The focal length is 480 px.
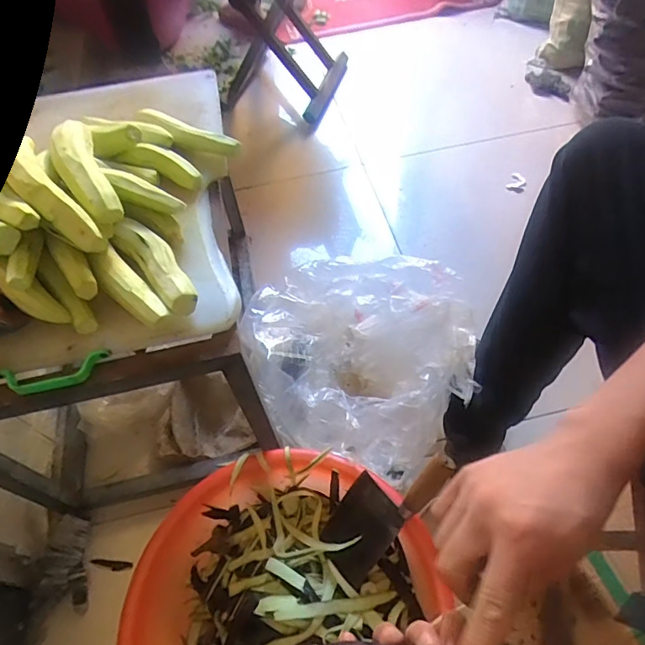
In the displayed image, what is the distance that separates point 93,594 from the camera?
77.8 centimetres

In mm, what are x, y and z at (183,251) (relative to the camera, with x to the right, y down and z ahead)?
(-175, -89, 599)

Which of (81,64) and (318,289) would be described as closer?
(318,289)

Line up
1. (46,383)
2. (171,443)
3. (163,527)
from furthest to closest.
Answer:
1. (171,443)
2. (163,527)
3. (46,383)

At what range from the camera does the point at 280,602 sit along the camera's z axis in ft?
2.233

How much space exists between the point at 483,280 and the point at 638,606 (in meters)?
0.883

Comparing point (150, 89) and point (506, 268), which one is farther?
point (506, 268)

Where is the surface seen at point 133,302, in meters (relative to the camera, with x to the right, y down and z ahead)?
(-0.209, -0.022, 0.526)

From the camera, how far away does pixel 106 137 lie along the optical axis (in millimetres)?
641

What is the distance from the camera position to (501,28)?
1659 millimetres

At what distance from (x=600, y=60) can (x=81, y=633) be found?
5.352 ft

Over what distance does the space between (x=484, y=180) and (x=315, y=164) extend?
545 millimetres

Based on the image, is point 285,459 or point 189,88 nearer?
point 285,459

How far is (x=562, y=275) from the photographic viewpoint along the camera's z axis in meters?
0.594

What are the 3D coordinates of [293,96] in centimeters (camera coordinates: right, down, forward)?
(-10.0, -78.0, 164.2)

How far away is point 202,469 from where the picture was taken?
2.773 feet

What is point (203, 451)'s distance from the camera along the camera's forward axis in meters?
0.876

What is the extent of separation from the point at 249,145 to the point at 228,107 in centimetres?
14.6

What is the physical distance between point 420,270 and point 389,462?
0.329 m

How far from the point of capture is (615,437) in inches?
12.76

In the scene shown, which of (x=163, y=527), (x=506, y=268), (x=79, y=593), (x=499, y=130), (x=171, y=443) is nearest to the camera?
(x=163, y=527)

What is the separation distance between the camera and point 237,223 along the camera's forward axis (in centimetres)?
114.4

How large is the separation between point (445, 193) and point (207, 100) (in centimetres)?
66.6
